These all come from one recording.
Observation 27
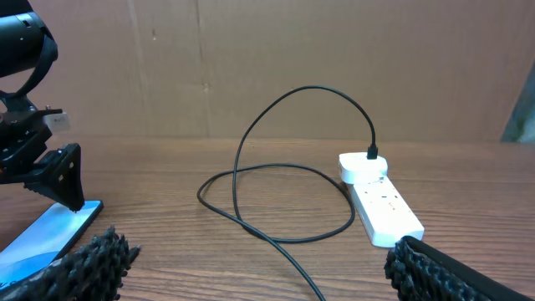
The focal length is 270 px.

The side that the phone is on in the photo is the left.
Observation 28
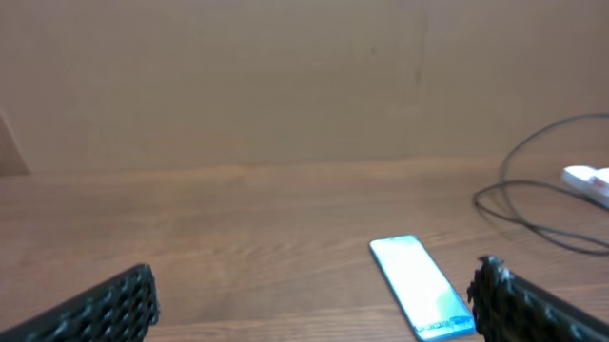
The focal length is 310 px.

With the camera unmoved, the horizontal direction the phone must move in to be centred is left.
